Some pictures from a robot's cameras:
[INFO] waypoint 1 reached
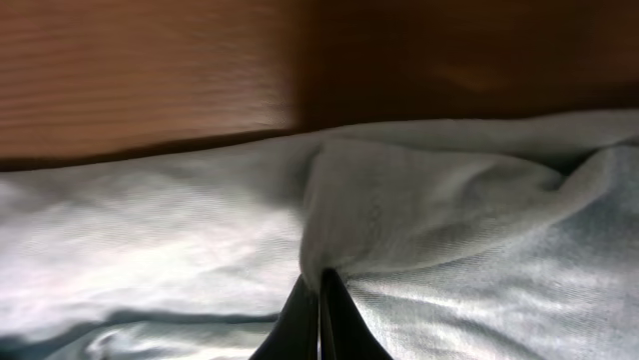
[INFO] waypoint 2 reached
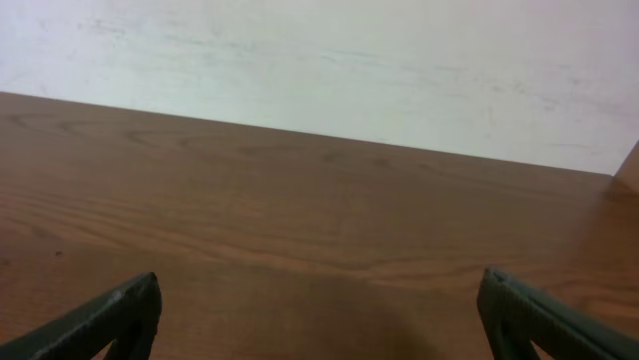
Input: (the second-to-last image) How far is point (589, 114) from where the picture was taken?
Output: Approx. 0.090 m.
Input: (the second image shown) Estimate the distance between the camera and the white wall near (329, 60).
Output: Approx. 0.530 m.
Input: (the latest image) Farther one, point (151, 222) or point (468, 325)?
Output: Point (151, 222).
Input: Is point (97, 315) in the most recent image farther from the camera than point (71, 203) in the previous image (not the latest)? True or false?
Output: False.
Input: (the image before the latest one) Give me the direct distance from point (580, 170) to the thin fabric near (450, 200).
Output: Approx. 0.039 m.
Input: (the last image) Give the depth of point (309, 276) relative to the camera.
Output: Approx. 0.318 m.
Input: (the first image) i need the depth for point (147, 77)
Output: Approx. 0.100 m.
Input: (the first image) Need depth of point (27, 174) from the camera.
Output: Approx. 0.120 m.
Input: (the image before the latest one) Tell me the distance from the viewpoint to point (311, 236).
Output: Approx. 0.110 m.
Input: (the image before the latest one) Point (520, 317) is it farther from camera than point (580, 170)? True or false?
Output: True.
